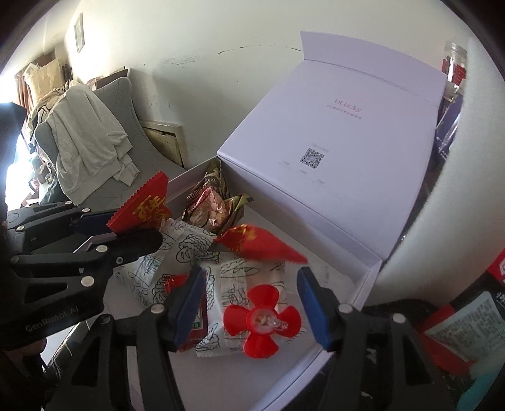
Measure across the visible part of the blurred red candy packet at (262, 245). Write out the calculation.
Real size ≈ 2.6 cm
Opposite edges: (258, 260), (267, 230)
Size in the image = √((267 − 258)² + (260 − 230)²) = 31 px
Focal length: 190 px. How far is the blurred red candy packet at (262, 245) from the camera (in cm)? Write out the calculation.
Depth = focal length × real size / size in the image = 190 × 2.6 / 31 = 15.9 cm
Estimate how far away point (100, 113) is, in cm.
47.8
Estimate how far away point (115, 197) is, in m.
0.599
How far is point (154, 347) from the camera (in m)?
0.051
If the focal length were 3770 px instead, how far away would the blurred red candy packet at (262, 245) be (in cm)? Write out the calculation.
Depth = focal length × real size / size in the image = 3770 × 2.6 / 31 = 316.2 cm
